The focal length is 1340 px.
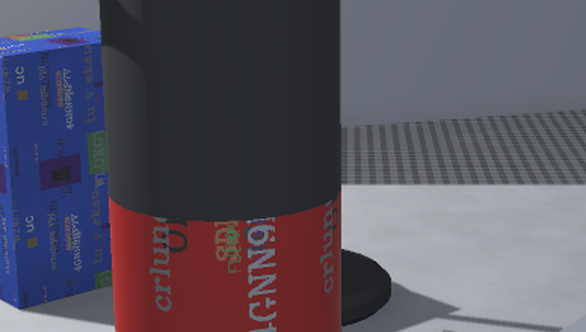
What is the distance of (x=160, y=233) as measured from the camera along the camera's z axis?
0.472 meters

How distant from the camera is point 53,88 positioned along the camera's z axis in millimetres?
804

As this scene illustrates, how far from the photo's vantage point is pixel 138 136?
468 millimetres

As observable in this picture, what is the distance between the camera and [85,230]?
838 mm

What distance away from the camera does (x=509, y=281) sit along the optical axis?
86.1 centimetres

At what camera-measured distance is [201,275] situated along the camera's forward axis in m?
0.471

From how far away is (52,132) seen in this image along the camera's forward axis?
0.809 m

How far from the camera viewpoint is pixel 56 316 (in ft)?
2.651

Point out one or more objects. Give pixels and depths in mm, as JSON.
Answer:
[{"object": "box", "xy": [33, 165], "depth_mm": 805}]
